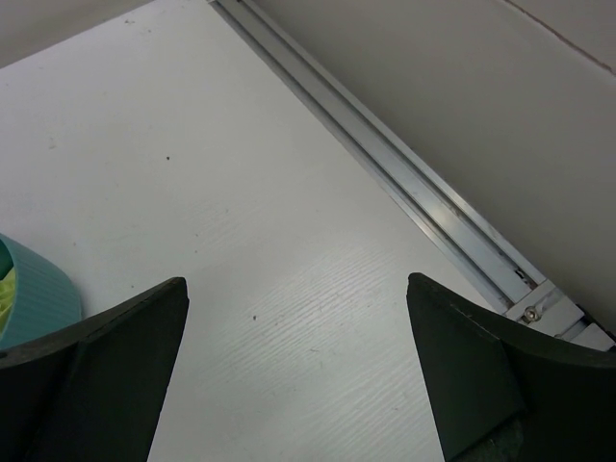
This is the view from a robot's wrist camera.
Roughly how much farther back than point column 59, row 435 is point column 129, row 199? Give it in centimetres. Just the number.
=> 32.1
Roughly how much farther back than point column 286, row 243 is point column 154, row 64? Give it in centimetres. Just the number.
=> 12.8
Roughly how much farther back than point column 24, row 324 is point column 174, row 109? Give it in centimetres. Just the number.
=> 19.5
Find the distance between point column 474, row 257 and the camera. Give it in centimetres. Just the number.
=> 35.2
